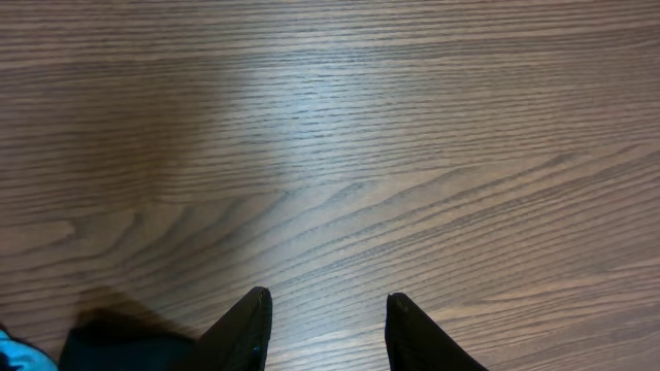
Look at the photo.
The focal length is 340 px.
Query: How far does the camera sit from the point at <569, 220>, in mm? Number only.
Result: 296
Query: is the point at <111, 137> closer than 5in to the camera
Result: No.
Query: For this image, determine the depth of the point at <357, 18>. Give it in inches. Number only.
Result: 9
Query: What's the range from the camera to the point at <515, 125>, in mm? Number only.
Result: 262
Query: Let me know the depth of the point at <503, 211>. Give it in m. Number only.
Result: 0.28
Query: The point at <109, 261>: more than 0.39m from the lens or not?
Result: No.
